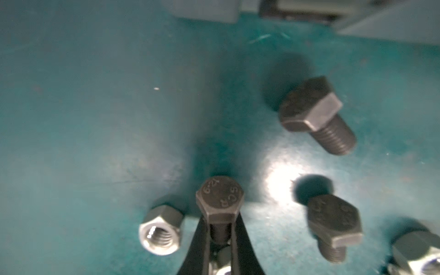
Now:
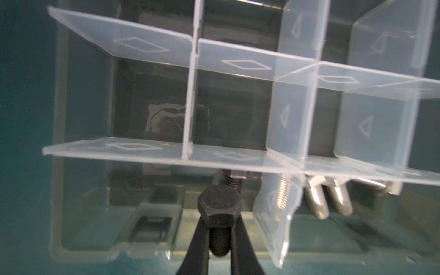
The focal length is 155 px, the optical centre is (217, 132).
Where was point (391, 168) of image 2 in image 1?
out of view
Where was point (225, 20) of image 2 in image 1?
out of view
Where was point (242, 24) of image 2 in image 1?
out of view
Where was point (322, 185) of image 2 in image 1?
out of view
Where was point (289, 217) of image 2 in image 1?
out of view
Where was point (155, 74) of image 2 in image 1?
out of view
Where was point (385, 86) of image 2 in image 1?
out of view
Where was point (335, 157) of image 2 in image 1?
out of view
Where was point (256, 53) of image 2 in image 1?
out of view
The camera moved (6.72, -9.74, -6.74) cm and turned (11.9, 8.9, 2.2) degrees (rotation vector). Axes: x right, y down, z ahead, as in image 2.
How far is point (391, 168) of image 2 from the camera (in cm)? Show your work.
In image 1: out of view, so can't triangulate
Depth ~ 10.8 cm
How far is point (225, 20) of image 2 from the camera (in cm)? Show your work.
In image 1: out of view, so can't triangulate
Depth ~ 13.4 cm
